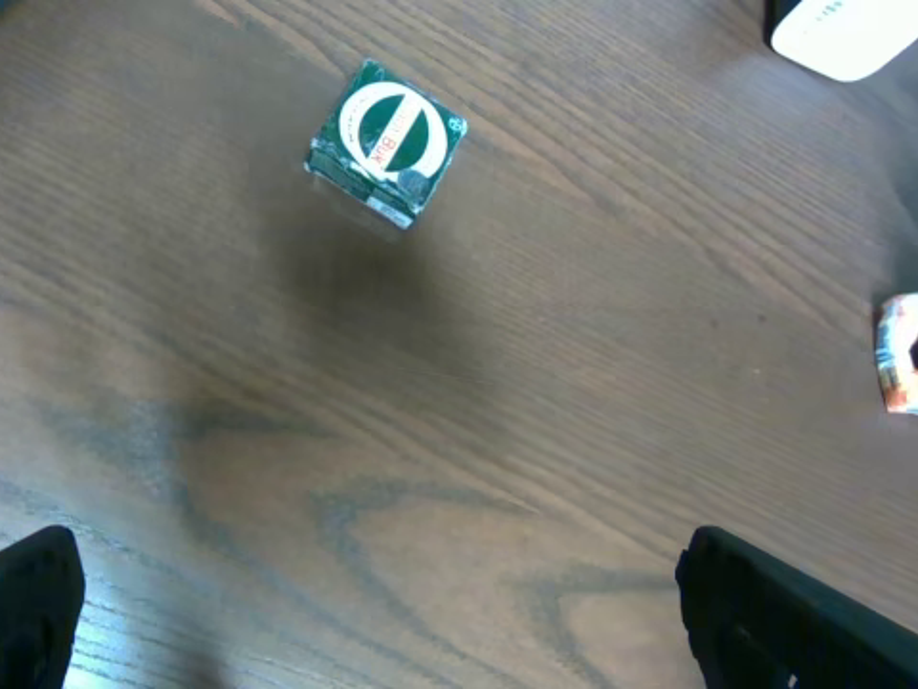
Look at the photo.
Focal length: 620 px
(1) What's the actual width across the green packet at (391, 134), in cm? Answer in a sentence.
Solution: To grasp the green packet at (391, 134), the gripper must open about 6.1 centimetres.
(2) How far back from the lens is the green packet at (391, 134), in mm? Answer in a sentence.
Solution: In this image, the depth of the green packet at (391, 134) is roughly 307 millimetres.
